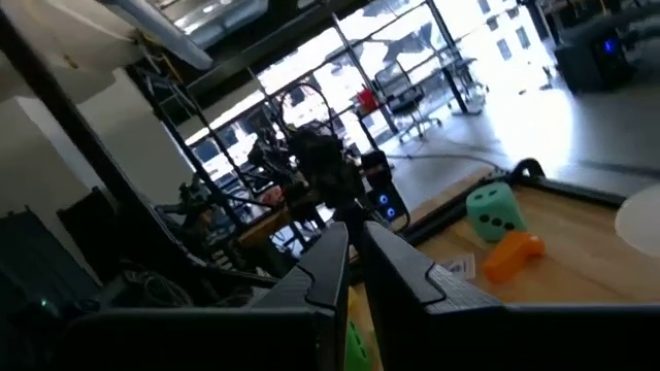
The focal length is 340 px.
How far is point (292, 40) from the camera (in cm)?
448.7
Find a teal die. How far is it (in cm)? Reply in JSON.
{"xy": [493, 210], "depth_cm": 61.0}
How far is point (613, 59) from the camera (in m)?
3.112
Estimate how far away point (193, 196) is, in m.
2.357
